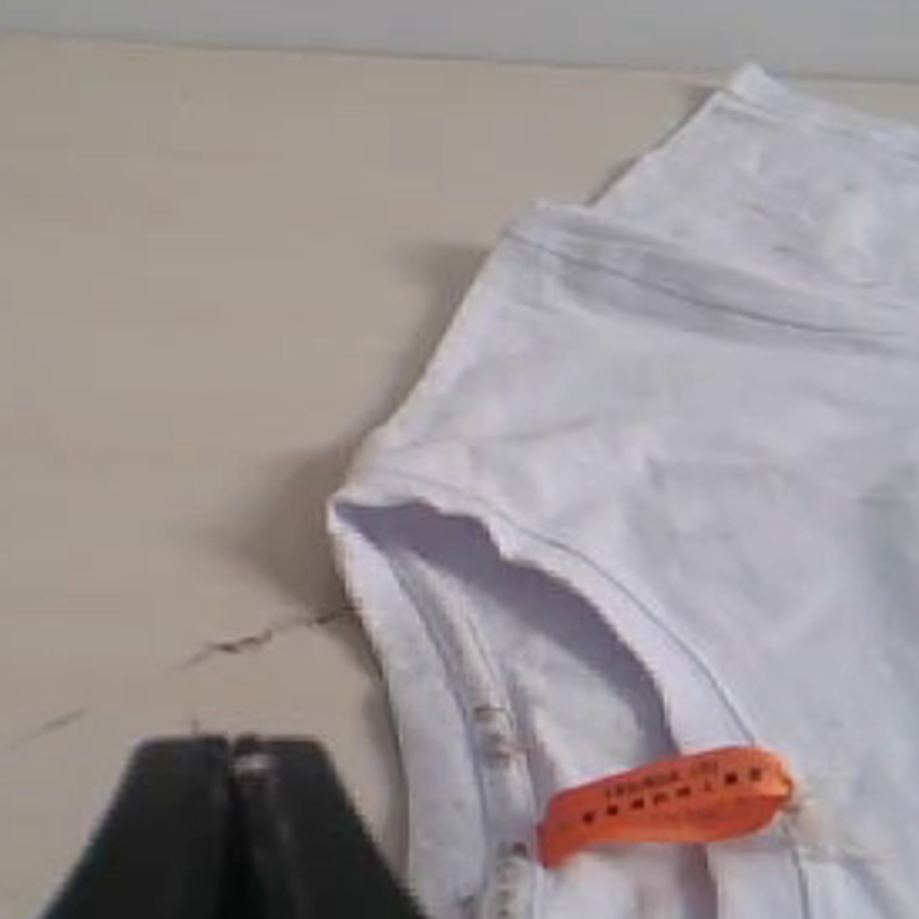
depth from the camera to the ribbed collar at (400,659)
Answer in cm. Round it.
38 centimetres
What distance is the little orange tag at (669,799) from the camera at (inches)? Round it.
13 inches
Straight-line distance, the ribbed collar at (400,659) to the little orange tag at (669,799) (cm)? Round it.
8 centimetres
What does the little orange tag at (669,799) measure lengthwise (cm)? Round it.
5 centimetres
